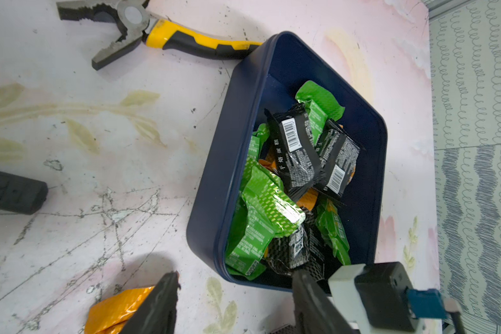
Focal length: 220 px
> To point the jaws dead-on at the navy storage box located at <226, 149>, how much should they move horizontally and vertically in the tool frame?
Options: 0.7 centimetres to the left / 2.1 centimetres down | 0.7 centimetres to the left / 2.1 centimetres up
0.7 centimetres to the left / 2.1 centimetres up
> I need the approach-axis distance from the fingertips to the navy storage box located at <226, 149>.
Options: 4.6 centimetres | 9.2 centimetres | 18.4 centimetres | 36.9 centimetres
9.2 centimetres
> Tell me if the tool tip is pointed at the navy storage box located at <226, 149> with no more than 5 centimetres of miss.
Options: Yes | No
Yes
